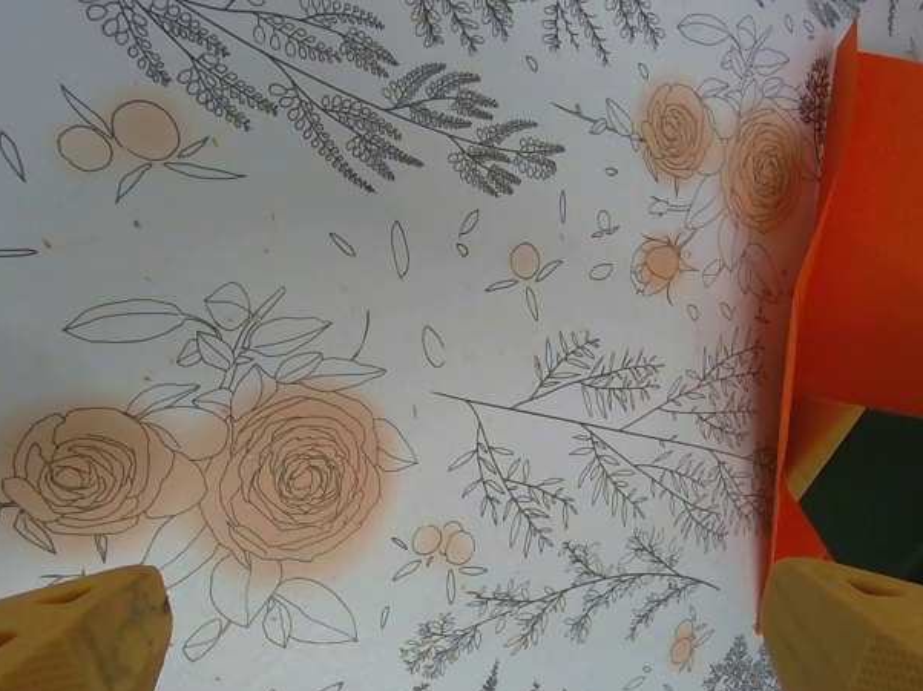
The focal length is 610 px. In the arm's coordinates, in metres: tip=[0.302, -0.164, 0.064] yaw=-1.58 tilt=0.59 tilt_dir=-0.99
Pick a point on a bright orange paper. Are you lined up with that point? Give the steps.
Bright orange paper: pixel (868, 330)
Going straight down, the gripper lands at: (347, 490)
Error right in the image ≈ 0.175 m
Error up in the image ≈ 0.031 m
Image right, in the arm's axes = (cos(yaw), sin(yaw)) = (cos(-1.58), sin(-1.58)) = (-0.009, -1.000)
Image up, in the arm's axes = (-sin(yaw), cos(yaw)) = (1.000, -0.009)
Move = error right * image right + error up * image up = 0.175 * (-0.009, -1.000) + 0.031 * (1.000, -0.009) = (0.029, -0.175) m
Goal = tip + move = (0.302, -0.164) + (0.029, -0.175) = (0.331, -0.339) m
Length of the move = sqrt(0.029^2 + (-0.175)^2) = 0.177 m
Lined up (within 0.02 m)? 0.177 >= 0.02, so no
